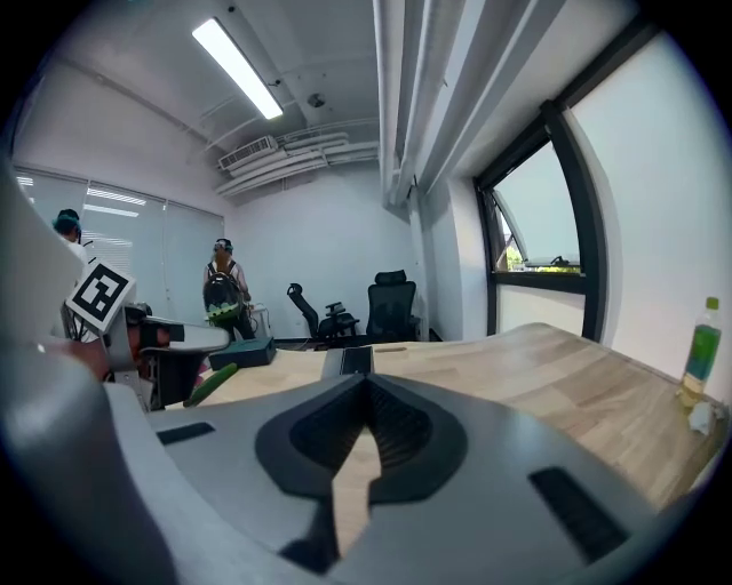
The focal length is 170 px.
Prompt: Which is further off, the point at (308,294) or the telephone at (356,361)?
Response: Probably the point at (308,294).

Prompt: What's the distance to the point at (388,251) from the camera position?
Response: Roughly 2.34 m.

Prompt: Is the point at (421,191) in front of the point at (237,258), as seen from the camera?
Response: Yes

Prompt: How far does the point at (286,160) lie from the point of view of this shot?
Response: Depth: 1.88 m.

